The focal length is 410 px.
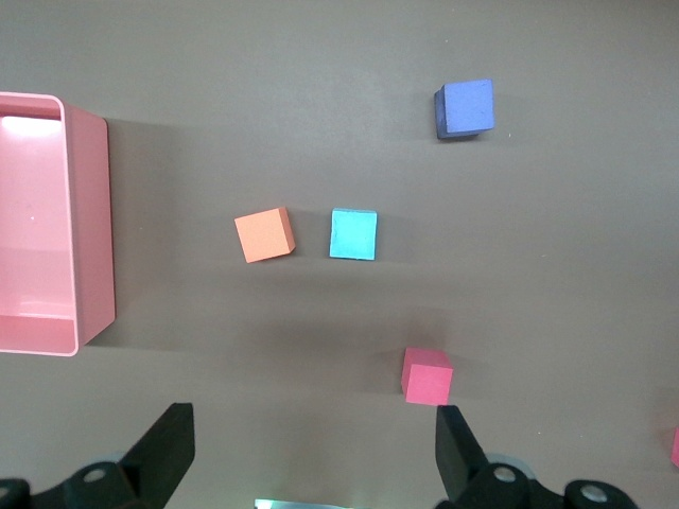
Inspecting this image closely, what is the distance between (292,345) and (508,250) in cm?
35.1

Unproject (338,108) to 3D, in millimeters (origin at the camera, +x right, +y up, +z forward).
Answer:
(-5, 206, 563)

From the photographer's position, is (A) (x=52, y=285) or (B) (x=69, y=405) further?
(B) (x=69, y=405)

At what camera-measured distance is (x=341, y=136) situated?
570 millimetres

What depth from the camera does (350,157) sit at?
0.57 metres

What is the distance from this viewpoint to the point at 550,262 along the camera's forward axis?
596 mm

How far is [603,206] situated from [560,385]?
10.94 inches

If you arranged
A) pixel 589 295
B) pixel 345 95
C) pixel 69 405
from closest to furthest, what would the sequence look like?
pixel 345 95, pixel 589 295, pixel 69 405

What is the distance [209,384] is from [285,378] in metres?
0.12

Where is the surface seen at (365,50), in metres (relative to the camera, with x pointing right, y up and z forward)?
(0.030, 0.280, 0.548)

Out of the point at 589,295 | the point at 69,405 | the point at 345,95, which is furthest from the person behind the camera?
the point at 69,405

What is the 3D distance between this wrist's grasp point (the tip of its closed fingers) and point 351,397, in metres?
0.50

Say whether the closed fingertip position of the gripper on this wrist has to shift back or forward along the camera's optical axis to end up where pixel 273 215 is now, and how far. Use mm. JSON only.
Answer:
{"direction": "forward", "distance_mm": 369}

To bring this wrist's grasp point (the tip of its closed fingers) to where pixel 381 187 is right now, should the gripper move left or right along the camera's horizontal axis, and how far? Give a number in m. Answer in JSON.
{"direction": "right", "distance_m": 0.065}

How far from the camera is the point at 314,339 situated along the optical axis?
62.7 centimetres

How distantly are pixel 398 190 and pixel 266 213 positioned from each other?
0.19 meters

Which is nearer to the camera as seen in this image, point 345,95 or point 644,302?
point 345,95

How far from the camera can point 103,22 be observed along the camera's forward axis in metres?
0.55

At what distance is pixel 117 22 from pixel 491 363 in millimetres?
719

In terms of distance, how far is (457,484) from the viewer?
12.2 cm

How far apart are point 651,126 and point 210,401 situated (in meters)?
0.76

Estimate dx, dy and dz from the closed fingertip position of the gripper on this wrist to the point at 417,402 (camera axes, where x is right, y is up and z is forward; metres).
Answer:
(0.116, -0.140, 0.415)

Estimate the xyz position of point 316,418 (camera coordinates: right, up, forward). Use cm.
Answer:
(-4.2, -25.3, 65.2)

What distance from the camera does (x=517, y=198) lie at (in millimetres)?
580

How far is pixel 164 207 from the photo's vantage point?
1.949 feet

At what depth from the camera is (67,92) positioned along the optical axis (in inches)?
22.31
